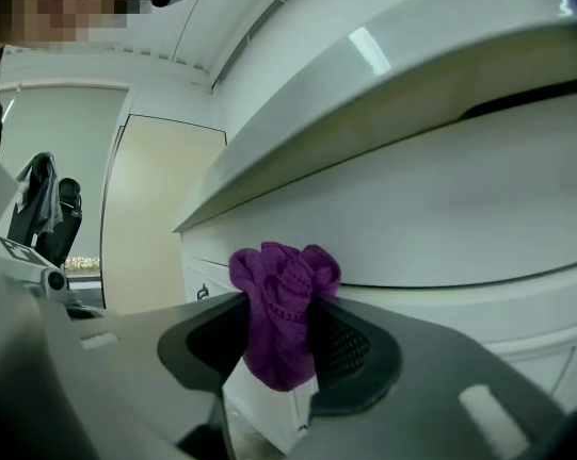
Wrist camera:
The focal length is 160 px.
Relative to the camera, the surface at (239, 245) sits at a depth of 24 cm.
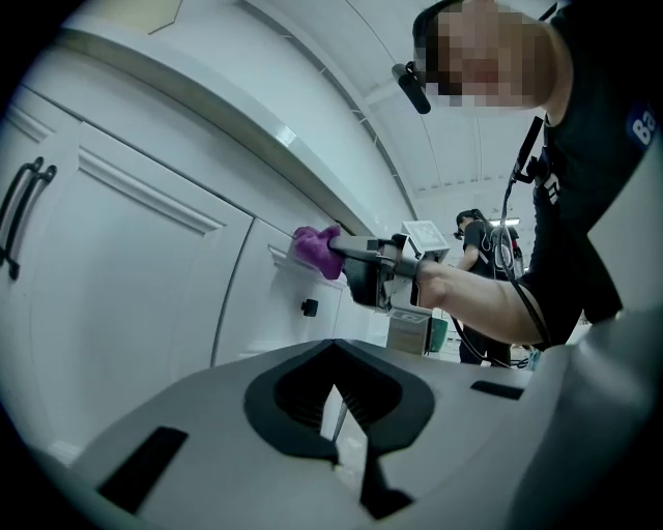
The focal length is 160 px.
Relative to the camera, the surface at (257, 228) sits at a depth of 21 cm.
